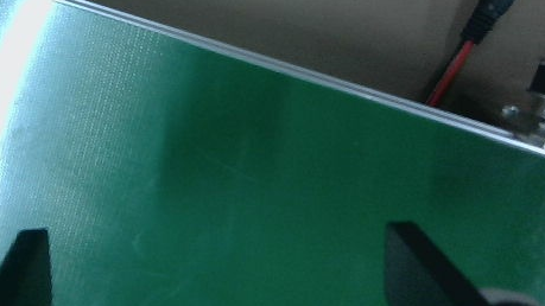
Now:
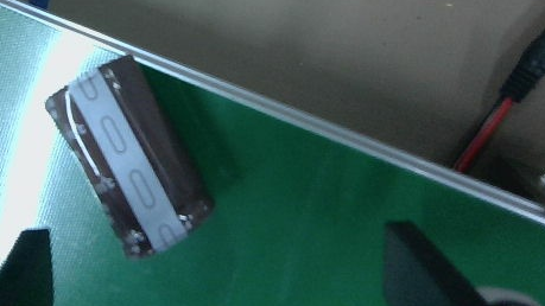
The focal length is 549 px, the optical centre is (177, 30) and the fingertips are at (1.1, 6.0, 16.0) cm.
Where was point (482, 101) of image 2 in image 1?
[445, 45]
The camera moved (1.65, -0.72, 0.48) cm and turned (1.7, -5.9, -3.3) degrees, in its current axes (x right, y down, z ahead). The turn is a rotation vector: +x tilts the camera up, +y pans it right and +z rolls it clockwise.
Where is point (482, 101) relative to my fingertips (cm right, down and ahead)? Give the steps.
Same point in image 1: (445, 45)
Lens distortion: small
Without the rotation = (445, 45) rotated by (-1.7, 5.9, 3.3) degrees = (518, 81)
Disparity in x = 518 − 482 = 36 px
Pixels from centre = 518 − 177 = 341 px
Depth = (focal length × move right − pixels from centre × move ahead) / disparity = (549 × 1.65 − 341 × 0.48) / 36 = (905.85 − 163.68) / 36 = 742.17 / 36 = 20.6 cm
Right of the camera = (x − centre x) × depth / focal length = (482 − 177) × 20.6 / 549 = 11.4 cm
Down from the camera = (y − centre y) × depth / focal length = (101 − 30) × 20.6 / 549 = 2.7 cm
Offset = (right, down, depth) − fingertips = (11.4, 2.7, 20.6) − (1.1, 6.0, 16.0) = (10.3, -3.3, 4.6) cm
Between the fingers? no
